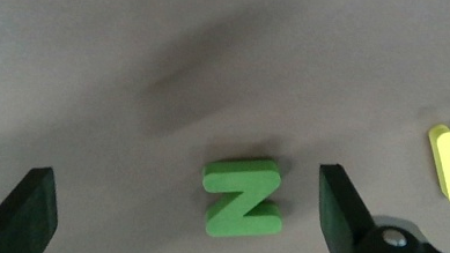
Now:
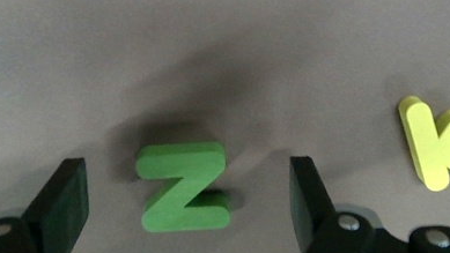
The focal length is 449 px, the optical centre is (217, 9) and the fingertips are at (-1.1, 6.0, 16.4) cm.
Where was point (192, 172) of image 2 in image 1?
[251, 187]
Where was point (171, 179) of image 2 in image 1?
[233, 193]
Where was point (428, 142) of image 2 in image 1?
out of view
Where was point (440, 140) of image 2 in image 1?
out of view
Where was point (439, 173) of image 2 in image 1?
out of view
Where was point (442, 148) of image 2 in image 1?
out of view
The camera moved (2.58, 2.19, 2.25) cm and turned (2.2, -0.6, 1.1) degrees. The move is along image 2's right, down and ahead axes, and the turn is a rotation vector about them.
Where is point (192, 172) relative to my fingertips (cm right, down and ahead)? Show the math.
Same point in image 1: (251, 187)
Lens distortion: small
With the camera's turn undone = (251, 187) rotated by (-2.2, 0.6, -1.1) degrees = (260, 207)
Disparity in x = 260 - 192 = 68 px
Pixels from centre = 260 - 217 = 43 px
Depth = (focal length * move right - pixels from centre * move ahead) / disparity = (449 * 2.58 - 43 * 2.25) / 68 = (1158.42 - 96.75) / 68 = 1061.67 / 68 = 15.6 cm
Right of the camera = (x - centre x) * depth / focal length = (192 - 217) * 15.6 / 449 = -0.9 cm
Down from the camera = (y - centre y) * depth / focal length = (172 - 9) * 15.6 / 449 = 5.7 cm
From the fingertips = (right, down, depth) - fingertips = (-0.9, 5.7, 15.6) - (-1.1, 6.0, 16.4) = (0.2, -0.3, -0.8) cm
Would the fingertips close on that exact spot? yes
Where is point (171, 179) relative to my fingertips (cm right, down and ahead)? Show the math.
Same point in image 1: (233, 193)
Lens distortion: small
With the camera's turn undone = (233, 193) rotated by (-2.2, 0.6, -1.1) degrees = (242, 213)
Disparity in x = 242 - 171 = 71 px
Pixels from centre = 242 - 217 = 25 px
Depth = (focal length * move right - pixels from centre * move ahead) / disparity = (449 * 2.58 - 25 * 2.25) / 71 = (1158.42 - 56.25) / 71 = 1102.17 / 71 = 15.5 cm
Right of the camera = (x - centre x) * depth / focal length = (171 - 217) * 15.5 / 449 = -1.6 cm
Down from the camera = (y - centre y) * depth / focal length = (179 - 9) * 15.5 / 449 = 5.9 cm
From the fingertips = (right, down, depth) - fingertips = (-1.6, 5.9, 15.5) - (-1.1, 6.0, 16.4) = (-0.5, -0.1, -0.9) cm
Would the fingertips close on that exact spot? yes
